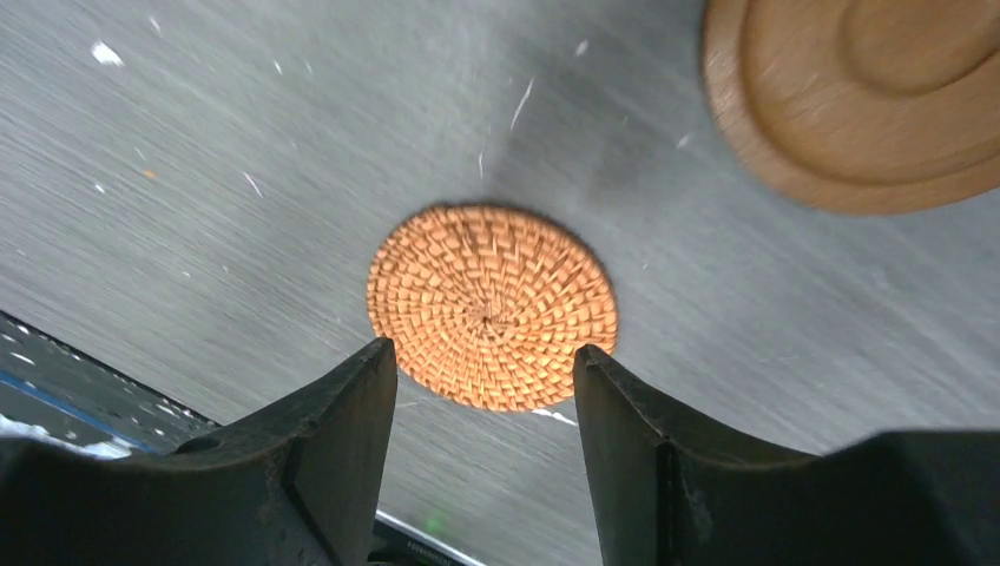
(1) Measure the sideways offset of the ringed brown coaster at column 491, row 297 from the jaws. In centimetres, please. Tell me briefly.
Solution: Probably 0.2 centimeters right.
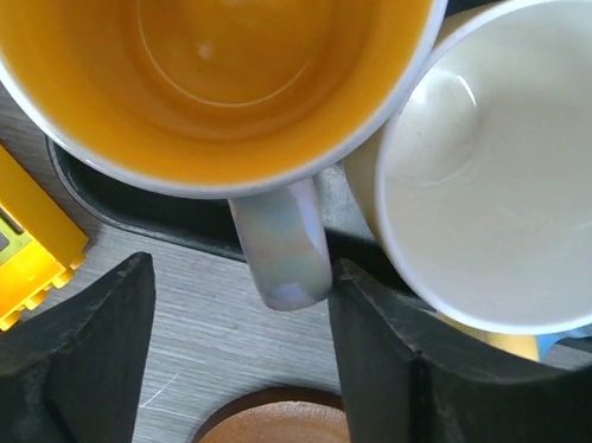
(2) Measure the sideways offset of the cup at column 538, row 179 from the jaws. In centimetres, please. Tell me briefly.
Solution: Probably 9.4 centimeters right.
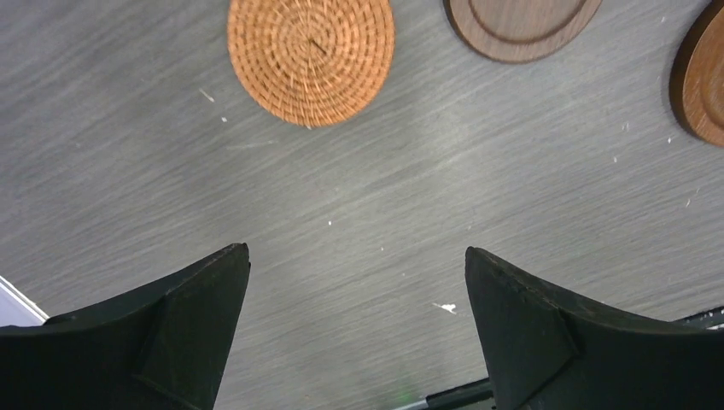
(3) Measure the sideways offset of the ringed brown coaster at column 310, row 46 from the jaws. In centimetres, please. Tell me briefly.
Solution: Probably 2.8 centimeters left.
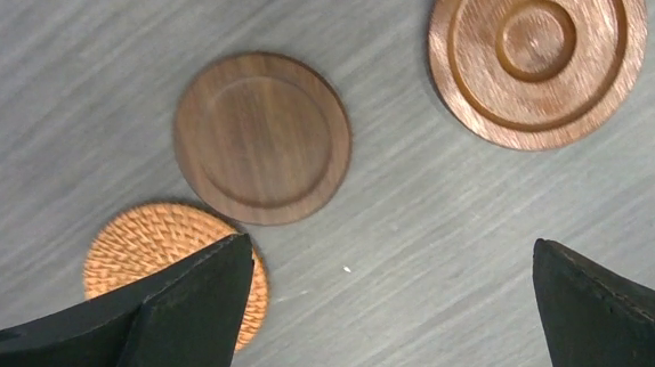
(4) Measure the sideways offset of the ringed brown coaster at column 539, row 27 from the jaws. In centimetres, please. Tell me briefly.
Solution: Probably 7.2 centimeters right.
